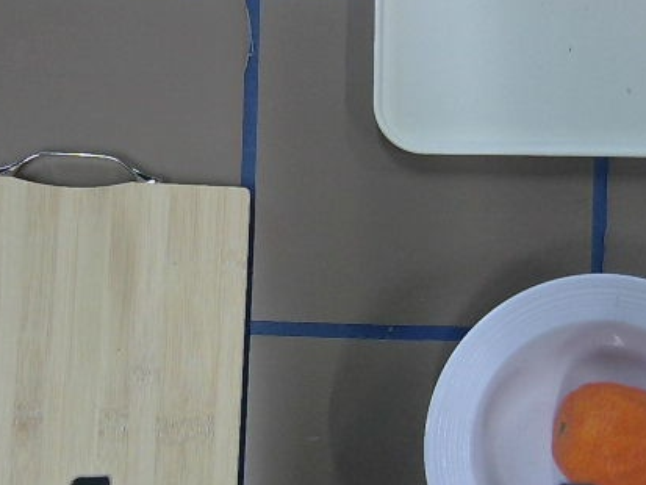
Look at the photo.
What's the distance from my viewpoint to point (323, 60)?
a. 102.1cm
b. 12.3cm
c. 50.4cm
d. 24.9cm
c.
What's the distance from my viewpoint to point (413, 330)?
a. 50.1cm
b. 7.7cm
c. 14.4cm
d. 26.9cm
a.
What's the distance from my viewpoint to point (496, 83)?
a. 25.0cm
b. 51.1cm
b.
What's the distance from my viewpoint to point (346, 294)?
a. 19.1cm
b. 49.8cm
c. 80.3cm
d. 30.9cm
b.
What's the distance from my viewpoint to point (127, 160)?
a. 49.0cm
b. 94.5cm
a.
